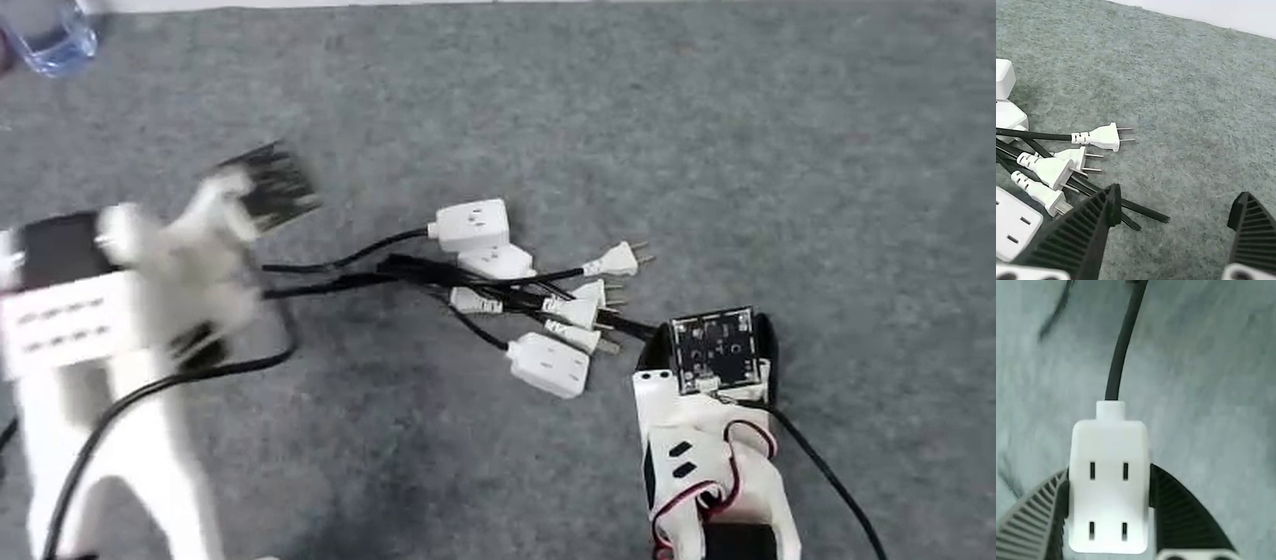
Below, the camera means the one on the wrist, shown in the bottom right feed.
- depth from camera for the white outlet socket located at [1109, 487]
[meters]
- ~0.116 meters
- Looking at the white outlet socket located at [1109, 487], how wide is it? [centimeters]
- ~3.3 centimeters
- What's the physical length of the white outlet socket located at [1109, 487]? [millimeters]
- ~62 millimeters
